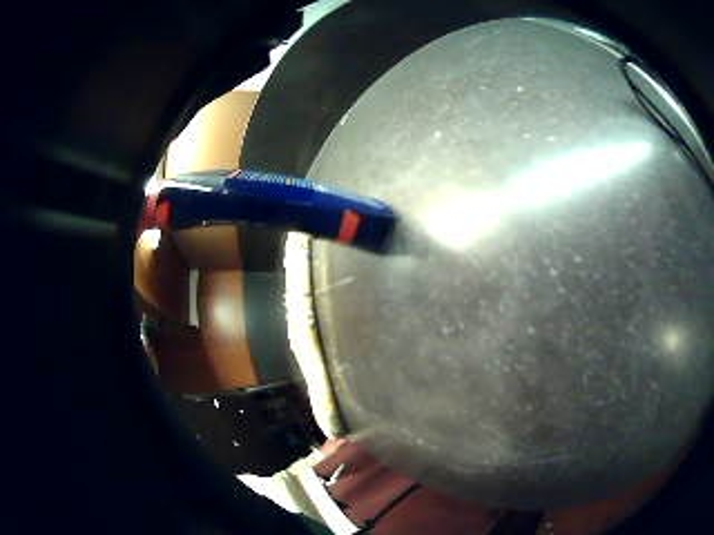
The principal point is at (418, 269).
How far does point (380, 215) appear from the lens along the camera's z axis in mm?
120

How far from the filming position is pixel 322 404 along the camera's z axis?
0.205 meters
